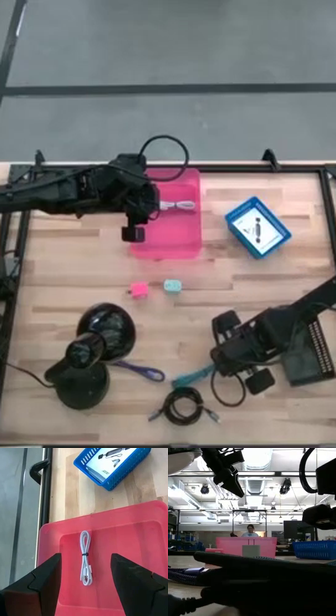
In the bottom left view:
<question>quick check: the pink bin at (156, 541) left or right of the tool tip</question>
<answer>right</answer>
<question>Along the gripper's pointing direction, would the pink bin at (156, 541) lie beyond a 0.1 m advance?</question>
<answer>Yes.</answer>
